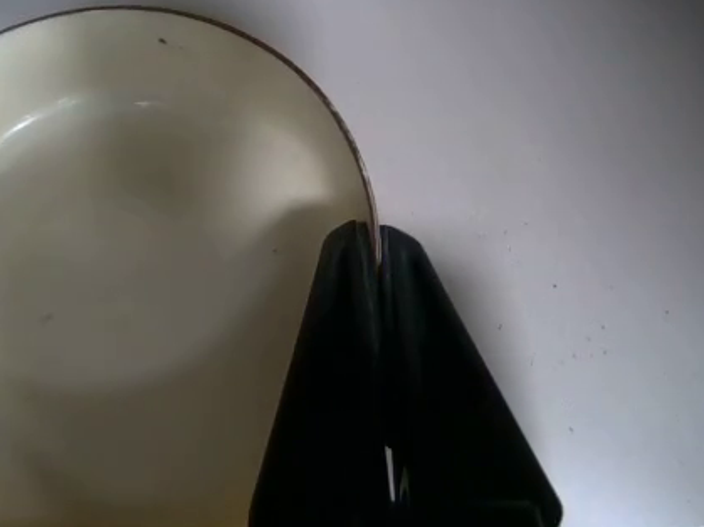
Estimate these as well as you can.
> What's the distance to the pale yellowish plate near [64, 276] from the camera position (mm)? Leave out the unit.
168
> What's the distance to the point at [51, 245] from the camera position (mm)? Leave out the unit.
169
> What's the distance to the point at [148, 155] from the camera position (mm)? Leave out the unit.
174
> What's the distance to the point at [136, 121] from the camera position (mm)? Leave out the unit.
174
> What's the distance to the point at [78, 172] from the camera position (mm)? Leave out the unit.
173
